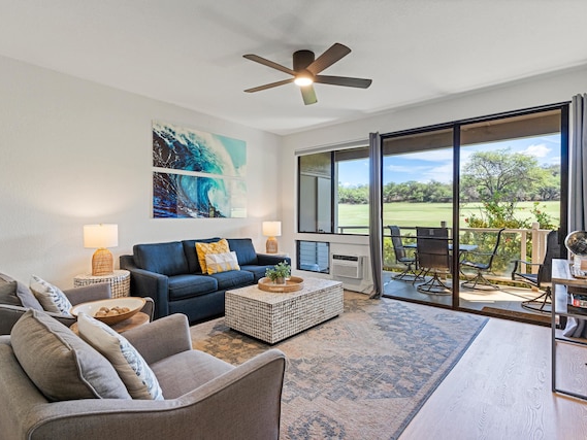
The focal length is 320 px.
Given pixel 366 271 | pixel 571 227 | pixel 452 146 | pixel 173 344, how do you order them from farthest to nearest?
pixel 366 271 > pixel 452 146 > pixel 571 227 > pixel 173 344

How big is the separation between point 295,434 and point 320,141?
15.0 feet

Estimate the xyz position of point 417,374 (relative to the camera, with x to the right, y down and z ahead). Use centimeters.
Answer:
(96, 120, 246)

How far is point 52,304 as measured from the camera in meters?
2.05

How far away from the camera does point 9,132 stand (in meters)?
3.05

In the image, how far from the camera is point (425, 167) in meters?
4.64

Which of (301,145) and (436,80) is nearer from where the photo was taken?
(436,80)

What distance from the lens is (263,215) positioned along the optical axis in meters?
5.73

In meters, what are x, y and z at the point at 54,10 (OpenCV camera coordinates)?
(-1.75, -1.53, 2.31)

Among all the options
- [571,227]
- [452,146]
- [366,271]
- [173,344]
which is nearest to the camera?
[173,344]

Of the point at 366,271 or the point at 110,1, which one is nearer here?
the point at 110,1

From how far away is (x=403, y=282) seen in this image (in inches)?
200

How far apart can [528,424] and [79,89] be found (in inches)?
192

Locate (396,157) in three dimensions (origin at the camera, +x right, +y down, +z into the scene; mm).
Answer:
(1575, -960, 4869)

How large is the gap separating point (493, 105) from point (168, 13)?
11.9ft

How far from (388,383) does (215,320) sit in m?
2.10

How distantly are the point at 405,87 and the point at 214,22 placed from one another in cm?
234

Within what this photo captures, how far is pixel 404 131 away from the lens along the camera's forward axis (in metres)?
4.56

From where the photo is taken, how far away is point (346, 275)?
5222 mm

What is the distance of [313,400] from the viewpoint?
212 cm

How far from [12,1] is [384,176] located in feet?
14.4

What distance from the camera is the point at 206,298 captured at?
12.0 feet

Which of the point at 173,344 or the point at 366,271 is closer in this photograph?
the point at 173,344
